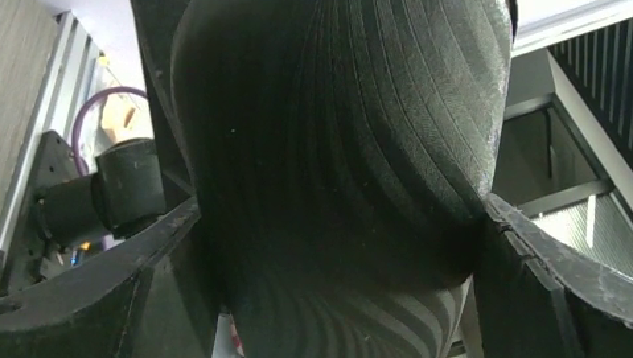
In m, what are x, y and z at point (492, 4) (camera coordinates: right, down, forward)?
(0.030, -0.029, 0.092)

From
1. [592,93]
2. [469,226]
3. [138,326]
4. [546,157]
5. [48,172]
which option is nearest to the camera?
[138,326]

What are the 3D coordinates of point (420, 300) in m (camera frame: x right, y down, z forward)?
(0.022, 0.025, 0.121)

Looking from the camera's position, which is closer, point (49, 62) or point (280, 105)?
point (280, 105)

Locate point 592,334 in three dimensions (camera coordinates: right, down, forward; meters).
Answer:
(0.034, 0.019, 0.069)

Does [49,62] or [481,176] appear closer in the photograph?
[481,176]

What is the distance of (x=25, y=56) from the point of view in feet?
2.056

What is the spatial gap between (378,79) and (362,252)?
0.115ft

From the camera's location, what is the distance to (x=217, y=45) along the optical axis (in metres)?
0.092

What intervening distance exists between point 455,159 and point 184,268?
0.054 metres

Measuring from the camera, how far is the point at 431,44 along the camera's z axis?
0.302ft

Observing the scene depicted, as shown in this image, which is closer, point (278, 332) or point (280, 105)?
point (280, 105)

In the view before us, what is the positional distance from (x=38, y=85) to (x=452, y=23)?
0.639 m

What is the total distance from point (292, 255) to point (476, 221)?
1.45 inches

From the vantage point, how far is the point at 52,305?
0.249 ft

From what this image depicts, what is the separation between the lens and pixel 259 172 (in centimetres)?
10.2

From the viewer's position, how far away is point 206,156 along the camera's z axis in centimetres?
10.3

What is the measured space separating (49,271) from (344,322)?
1.592 ft

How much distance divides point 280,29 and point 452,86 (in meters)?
0.031

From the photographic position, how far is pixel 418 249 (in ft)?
0.366

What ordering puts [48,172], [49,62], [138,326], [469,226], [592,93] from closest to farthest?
[138,326], [469,226], [48,172], [49,62], [592,93]

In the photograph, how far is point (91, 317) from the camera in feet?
0.244

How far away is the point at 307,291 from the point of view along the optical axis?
11.8cm
